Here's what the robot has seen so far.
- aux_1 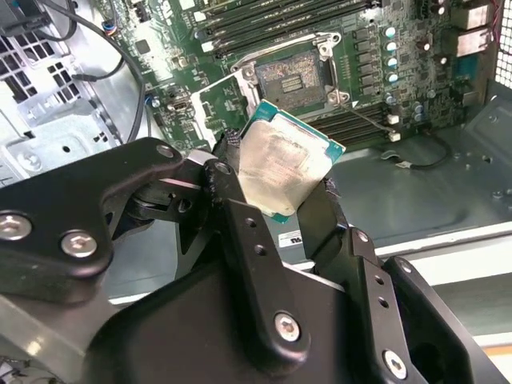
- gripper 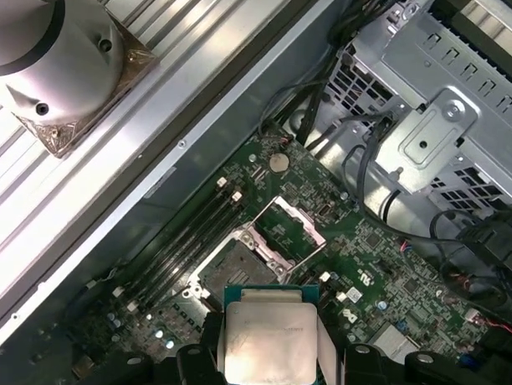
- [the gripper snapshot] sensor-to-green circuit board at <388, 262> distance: 33 cm
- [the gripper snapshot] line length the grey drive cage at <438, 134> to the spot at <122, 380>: 27 cm
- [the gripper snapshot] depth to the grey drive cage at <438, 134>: 26 cm
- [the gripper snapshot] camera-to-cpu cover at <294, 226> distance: 34 cm
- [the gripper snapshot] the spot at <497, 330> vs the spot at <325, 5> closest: the spot at <325, 5>
